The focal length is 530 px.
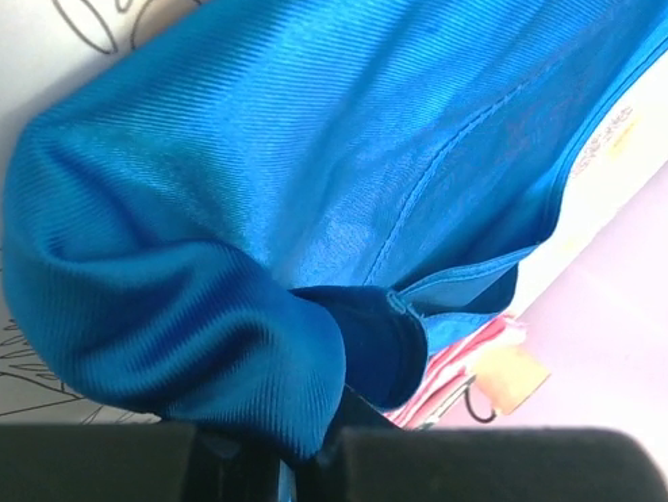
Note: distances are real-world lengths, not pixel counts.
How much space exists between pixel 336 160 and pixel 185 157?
1.77 inches

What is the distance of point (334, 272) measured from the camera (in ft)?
0.519

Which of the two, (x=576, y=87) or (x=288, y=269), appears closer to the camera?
(x=288, y=269)

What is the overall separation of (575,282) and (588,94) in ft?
2.412

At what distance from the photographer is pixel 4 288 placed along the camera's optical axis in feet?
0.240

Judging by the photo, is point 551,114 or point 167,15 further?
point 551,114

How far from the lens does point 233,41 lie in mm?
71

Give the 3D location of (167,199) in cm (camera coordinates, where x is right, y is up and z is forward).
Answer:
(-2.6, 0.8, 8.0)

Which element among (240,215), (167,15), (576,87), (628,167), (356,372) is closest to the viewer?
(167,15)

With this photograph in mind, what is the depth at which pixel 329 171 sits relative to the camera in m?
0.117

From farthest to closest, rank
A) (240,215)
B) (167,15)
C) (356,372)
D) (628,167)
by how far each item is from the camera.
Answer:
(628,167) → (356,372) → (240,215) → (167,15)

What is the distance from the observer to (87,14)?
59mm

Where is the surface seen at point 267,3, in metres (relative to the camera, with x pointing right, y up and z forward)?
(-0.009, 0.034, 0.072)

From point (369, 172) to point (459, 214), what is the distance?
0.086m

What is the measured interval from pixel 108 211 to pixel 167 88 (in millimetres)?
19

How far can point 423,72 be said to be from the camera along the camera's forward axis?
0.116m

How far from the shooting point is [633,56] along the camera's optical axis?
0.218 meters

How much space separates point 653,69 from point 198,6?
1.020 feet

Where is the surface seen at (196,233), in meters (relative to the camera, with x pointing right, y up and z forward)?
(-0.023, 0.003, 0.089)

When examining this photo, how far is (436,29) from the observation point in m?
0.106

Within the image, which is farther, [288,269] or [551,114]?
[551,114]

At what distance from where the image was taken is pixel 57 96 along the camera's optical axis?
0.204 feet

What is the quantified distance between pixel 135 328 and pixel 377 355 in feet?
0.206
